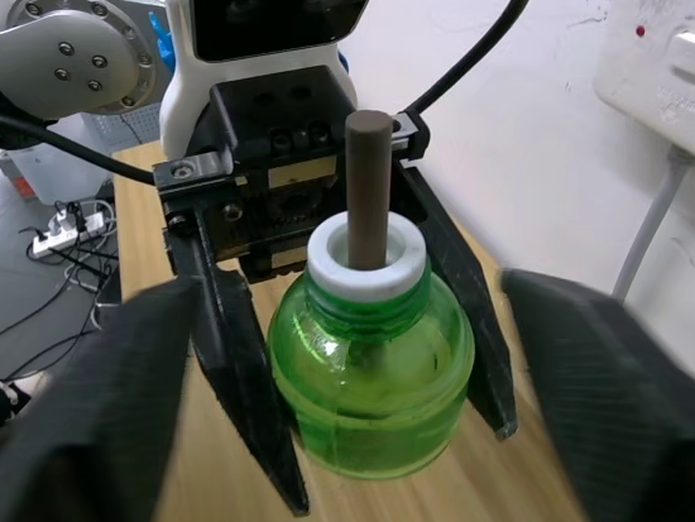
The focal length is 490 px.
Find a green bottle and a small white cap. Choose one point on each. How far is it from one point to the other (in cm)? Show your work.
Green bottle: at (370, 348), depth ≈ 9.1 cm
Small white cap: at (388, 282), depth ≈ 8.4 cm
Gap across the image ≈ 1.3 cm
Depth gap = 9.1 - 8.4 = 0.7 cm
Straight-line distance = √(gap across the image² + depth gap²) = √(1.3² + 0.7²) = 1.5 cm
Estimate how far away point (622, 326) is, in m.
0.07
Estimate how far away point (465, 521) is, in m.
0.26
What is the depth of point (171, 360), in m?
0.08
